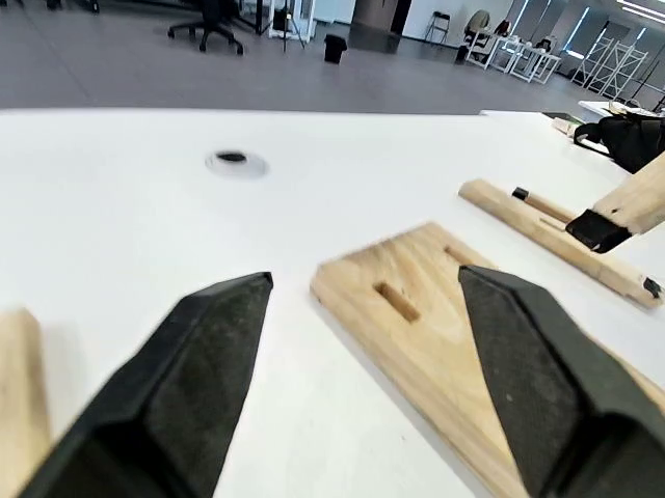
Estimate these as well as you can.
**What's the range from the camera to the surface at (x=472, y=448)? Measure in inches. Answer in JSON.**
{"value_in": 6.8}

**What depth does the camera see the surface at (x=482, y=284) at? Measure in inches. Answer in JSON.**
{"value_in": 3.2}

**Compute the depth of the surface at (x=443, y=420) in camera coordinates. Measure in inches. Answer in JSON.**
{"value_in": 7.2}

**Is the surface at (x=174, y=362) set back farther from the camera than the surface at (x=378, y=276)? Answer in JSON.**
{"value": false}

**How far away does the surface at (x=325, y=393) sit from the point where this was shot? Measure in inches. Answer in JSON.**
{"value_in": 7.6}

